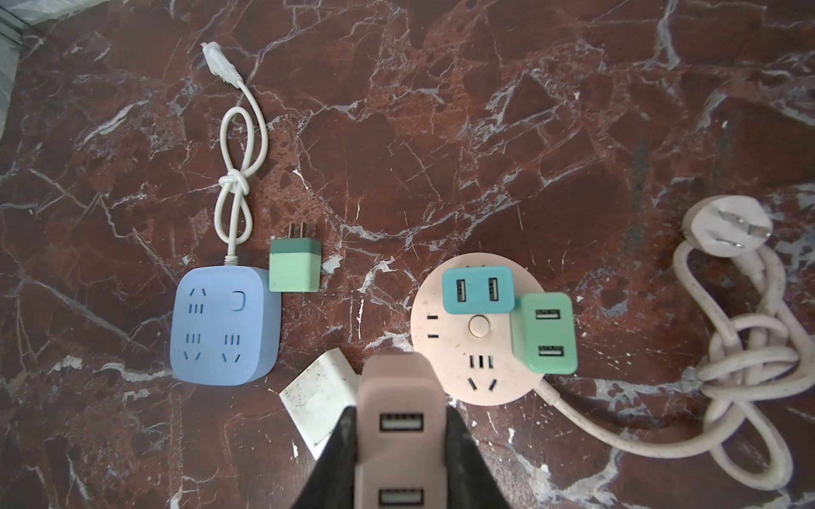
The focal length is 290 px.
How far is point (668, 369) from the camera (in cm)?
20.0
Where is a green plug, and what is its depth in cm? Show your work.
Position in the image: (295, 255)
Endpoints: (269, 257), (321, 258)
Size in the image = sqrt((321 - 269)**2 + (258 - 257)**2) = 52 px
Actual size ~ 4.6 cm
Distance = focal length * actual size / size in the image = 290 * 4.6 / 52 = 25.7 cm
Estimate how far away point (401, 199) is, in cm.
26.5
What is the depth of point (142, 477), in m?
0.289
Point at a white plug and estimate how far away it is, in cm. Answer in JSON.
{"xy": [726, 225], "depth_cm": 18.1}
